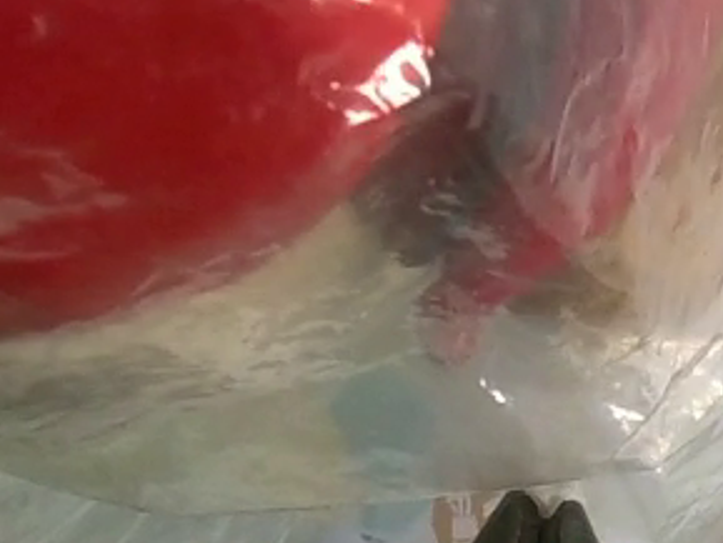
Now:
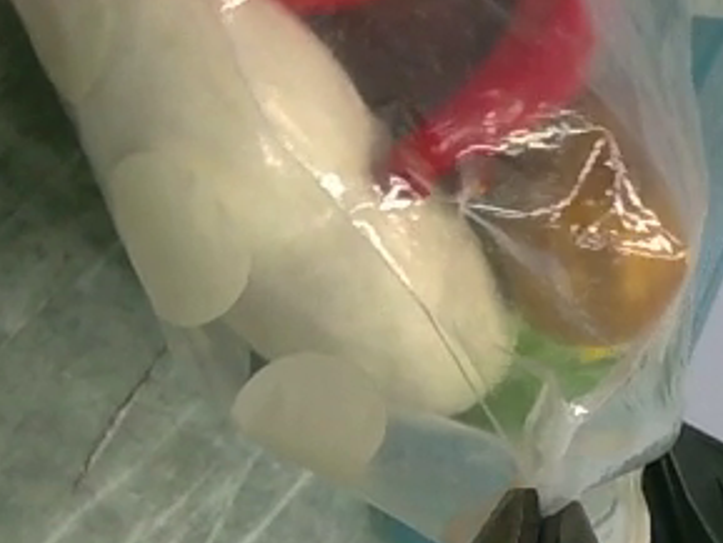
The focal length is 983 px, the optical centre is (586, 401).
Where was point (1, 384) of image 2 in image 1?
out of view
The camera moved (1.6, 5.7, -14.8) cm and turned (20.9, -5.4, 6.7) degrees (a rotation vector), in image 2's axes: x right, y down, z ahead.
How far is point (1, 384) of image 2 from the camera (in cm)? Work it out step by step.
Same point in image 1: out of view, so can't triangulate
Depth ≈ 23.7 cm
